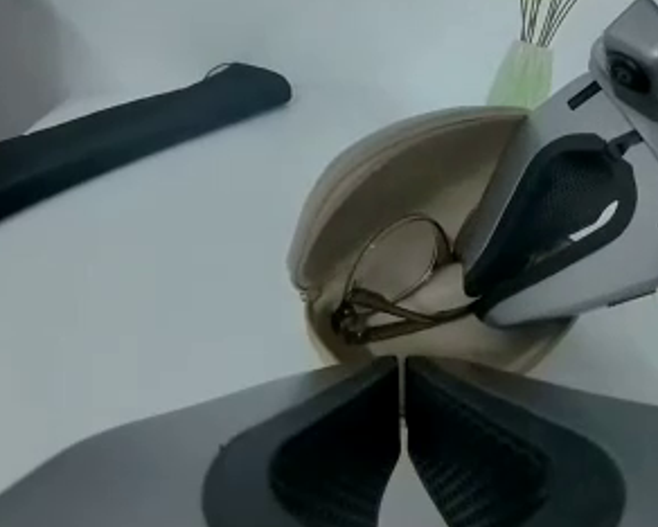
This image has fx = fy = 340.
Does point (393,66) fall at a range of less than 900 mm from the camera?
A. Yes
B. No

A

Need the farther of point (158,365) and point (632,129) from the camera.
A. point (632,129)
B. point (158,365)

B

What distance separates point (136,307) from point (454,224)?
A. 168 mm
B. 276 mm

A

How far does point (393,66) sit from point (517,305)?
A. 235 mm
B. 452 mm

B

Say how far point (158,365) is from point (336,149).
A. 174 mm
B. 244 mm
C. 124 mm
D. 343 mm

B

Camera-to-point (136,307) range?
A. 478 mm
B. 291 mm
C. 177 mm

C

